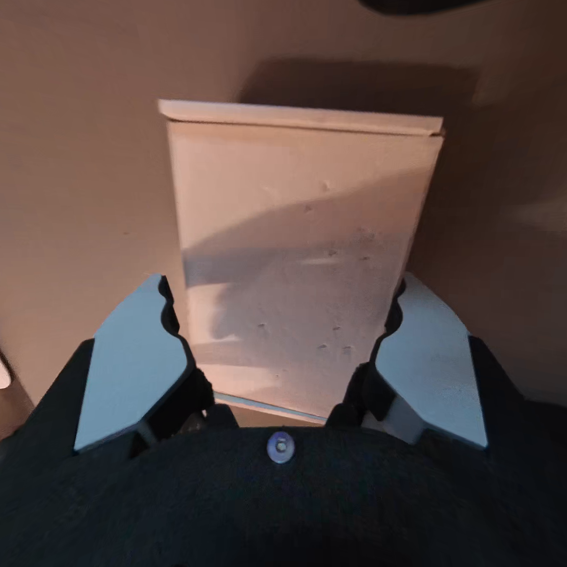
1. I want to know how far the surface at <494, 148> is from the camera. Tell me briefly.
Looks like 12.1 cm.
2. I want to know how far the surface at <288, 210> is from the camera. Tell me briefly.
Looks like 9.8 cm.
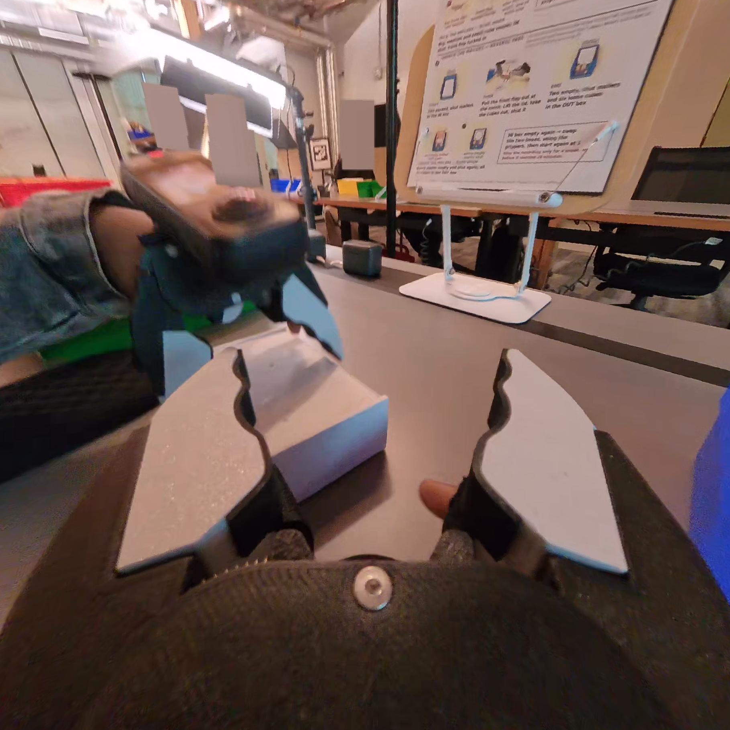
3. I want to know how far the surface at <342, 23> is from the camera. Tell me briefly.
Looks like 472.0 cm.
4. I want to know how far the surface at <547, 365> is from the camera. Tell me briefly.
Looks like 36.4 cm.
